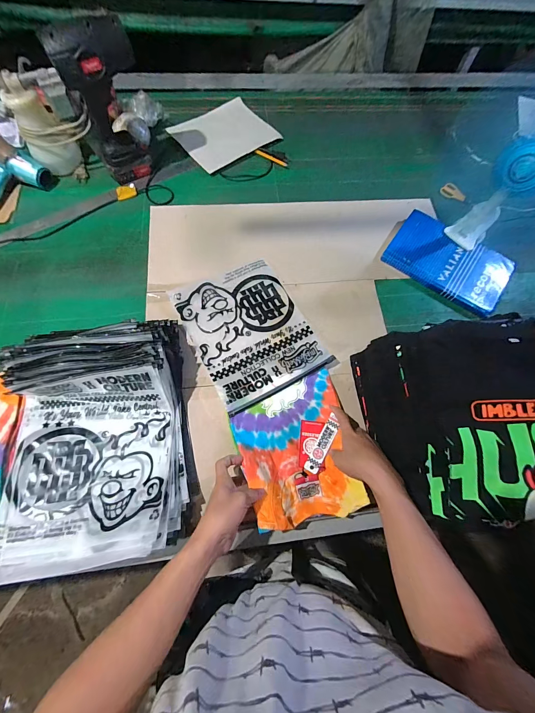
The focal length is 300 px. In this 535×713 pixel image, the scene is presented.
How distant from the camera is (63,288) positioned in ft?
2.264

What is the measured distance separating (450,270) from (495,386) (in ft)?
1.334

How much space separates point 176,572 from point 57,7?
6.914 feet

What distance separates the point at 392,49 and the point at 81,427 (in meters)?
1.904

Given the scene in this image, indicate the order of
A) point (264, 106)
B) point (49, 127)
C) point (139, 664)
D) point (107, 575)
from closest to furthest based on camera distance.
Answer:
point (139, 664)
point (49, 127)
point (264, 106)
point (107, 575)

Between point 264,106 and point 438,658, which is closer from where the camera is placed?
point 438,658

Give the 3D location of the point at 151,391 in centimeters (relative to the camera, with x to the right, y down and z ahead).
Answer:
(-20.9, 6.3, 53.7)

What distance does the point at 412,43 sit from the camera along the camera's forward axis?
134.7cm

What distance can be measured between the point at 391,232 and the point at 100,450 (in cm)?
81.9

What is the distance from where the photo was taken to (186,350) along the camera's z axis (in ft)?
2.066

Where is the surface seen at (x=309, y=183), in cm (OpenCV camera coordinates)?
(11.6, -47.7, 82.5)

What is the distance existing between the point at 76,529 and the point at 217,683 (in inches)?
13.06

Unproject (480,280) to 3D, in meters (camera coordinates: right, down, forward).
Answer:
(0.501, -0.178, 0.702)

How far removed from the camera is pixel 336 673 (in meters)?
0.291

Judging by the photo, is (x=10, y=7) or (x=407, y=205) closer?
(x=407, y=205)

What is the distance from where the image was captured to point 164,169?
81.0cm

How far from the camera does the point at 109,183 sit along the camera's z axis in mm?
794

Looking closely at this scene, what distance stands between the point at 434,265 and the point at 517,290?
8.35 inches

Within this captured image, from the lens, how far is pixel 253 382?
1.990 ft

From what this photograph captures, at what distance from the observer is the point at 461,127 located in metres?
0.981

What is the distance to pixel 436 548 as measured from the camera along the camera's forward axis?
0.382 m

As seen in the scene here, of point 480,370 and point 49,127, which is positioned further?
point 49,127

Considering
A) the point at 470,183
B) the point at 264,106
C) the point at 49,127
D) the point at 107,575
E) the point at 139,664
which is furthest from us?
the point at 107,575
